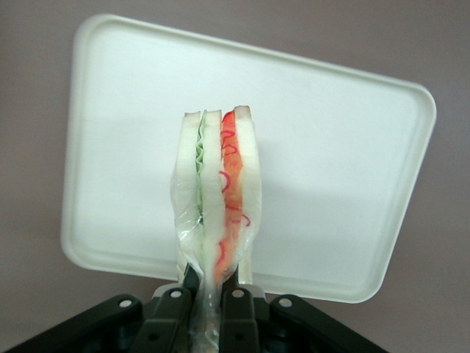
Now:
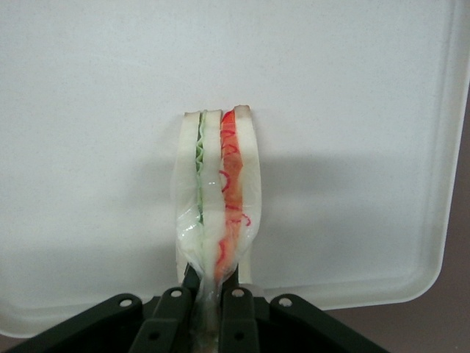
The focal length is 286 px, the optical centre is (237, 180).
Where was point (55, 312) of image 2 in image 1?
[112, 256]
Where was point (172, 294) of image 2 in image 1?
on the gripper
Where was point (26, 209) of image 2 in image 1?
[115, 181]
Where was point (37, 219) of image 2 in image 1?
[121, 189]
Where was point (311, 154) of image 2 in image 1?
[311, 187]
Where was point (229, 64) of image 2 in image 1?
[273, 119]
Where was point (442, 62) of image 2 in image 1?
[405, 149]
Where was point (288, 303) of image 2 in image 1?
on the gripper
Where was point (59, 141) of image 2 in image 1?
[152, 142]
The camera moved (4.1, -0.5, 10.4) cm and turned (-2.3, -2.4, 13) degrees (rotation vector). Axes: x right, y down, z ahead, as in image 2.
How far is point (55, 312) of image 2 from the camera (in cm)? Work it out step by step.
Same point in image 1: (112, 256)
Lens distortion: small
With the camera's turn undone = (112, 256) rotated by (2.3, 2.4, -13) degrees = (146, 267)
Parallax in x = 146 − 55 = 91 px
Pixels from centre = 146 − 237 = -91 px
Depth = (focal length × move right − pixels from centre × move ahead) / parallax = (286 × 4.1 − (-91) × 10.4) / 91 = (1172.6 − (-946.4)) / 91 = 2119 / 91 = 23.3 cm
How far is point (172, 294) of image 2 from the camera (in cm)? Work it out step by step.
Same point in image 1: it moves with the camera, so can't triangulate
Depth by eye ≈ 11.6 cm
